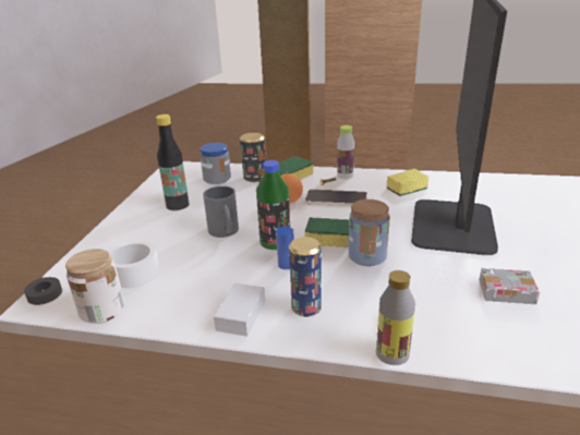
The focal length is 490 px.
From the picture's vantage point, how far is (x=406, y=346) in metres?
0.715

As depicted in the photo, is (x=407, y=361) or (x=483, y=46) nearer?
(x=407, y=361)

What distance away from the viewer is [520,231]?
41.61 inches

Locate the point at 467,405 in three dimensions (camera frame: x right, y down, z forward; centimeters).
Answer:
(57.0, 60.4, 157.6)

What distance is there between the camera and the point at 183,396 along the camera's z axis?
163.4 centimetres

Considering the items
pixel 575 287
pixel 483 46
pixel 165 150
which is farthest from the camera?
pixel 165 150

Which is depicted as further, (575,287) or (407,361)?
(575,287)

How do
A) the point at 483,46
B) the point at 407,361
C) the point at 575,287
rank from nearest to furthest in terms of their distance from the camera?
the point at 407,361 → the point at 483,46 → the point at 575,287

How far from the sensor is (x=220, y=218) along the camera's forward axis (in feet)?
3.461

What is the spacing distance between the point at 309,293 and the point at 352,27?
1727 mm

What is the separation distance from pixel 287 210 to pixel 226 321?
0.970 feet

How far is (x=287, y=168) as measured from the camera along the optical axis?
1322mm

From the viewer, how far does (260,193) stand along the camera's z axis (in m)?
0.973

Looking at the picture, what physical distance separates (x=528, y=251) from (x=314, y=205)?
1.563 feet

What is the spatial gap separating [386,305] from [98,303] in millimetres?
476

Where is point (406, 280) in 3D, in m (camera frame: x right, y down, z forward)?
(0.159, 0.087, 0.672)

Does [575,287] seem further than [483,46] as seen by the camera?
Yes

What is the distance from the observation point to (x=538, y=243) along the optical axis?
101.3 centimetres

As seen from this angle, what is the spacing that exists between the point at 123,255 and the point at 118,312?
0.539 feet

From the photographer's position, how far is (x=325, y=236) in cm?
101.9

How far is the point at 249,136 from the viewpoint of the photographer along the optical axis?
4.257ft

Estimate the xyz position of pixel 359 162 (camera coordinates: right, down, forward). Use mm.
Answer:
(353, -279, 2506)

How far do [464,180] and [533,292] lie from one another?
22.1cm
